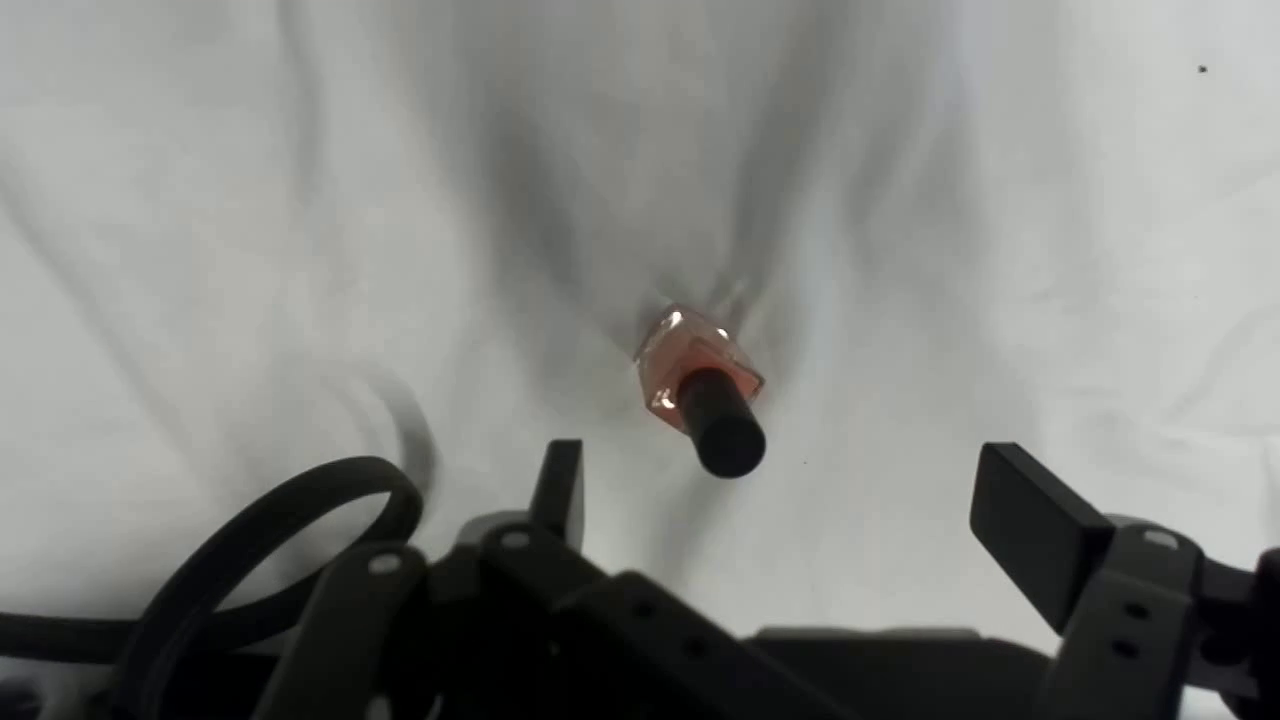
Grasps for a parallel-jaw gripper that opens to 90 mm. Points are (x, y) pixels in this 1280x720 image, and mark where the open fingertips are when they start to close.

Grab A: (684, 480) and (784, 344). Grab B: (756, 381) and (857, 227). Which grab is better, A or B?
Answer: A

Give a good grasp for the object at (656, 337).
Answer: [[647, 430], [773, 372]]

